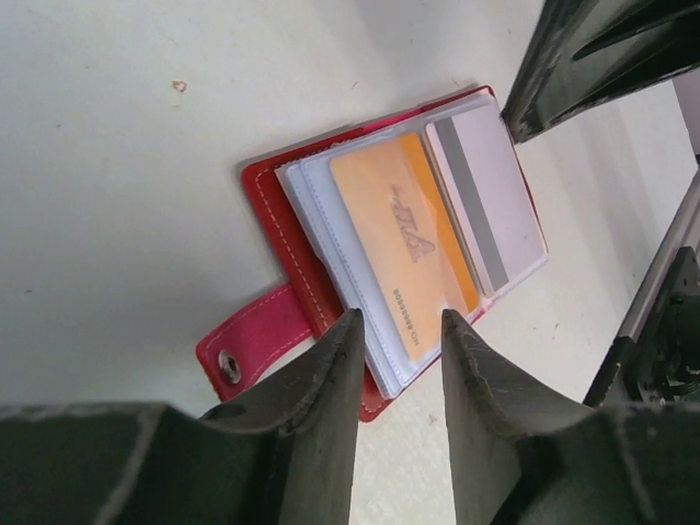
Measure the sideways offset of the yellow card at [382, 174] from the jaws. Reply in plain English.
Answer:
I'd say 0.008 m left.
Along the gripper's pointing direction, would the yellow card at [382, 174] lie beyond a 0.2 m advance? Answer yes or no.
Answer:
no
